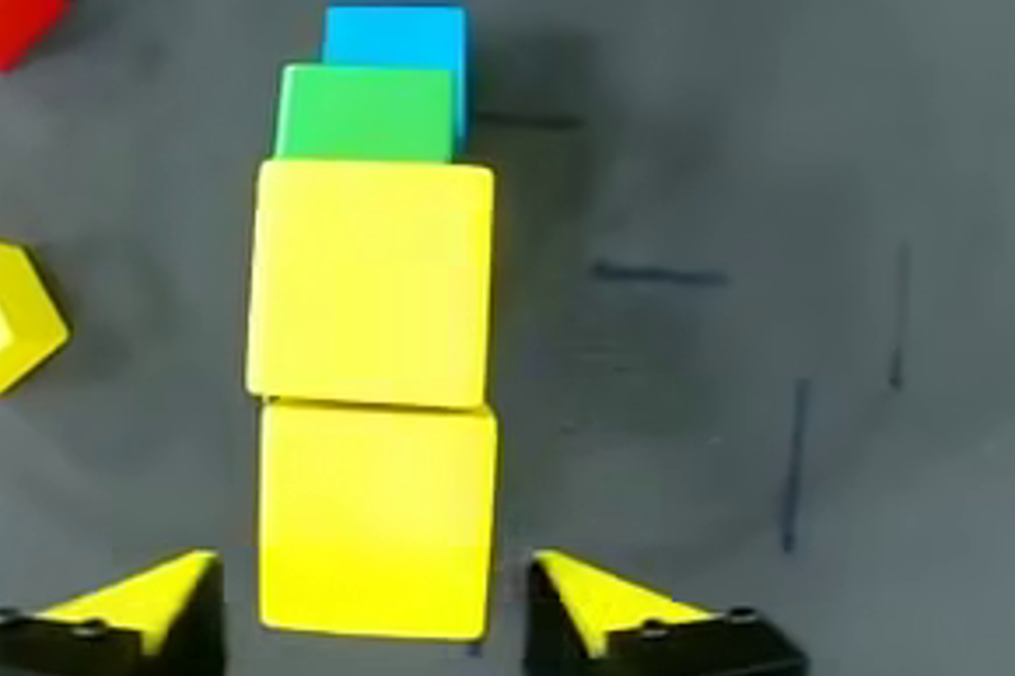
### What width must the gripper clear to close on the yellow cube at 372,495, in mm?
Approx. 30 millimeters

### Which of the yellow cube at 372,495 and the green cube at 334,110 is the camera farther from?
The green cube

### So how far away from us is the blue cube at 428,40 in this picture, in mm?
Approx. 150 millimeters

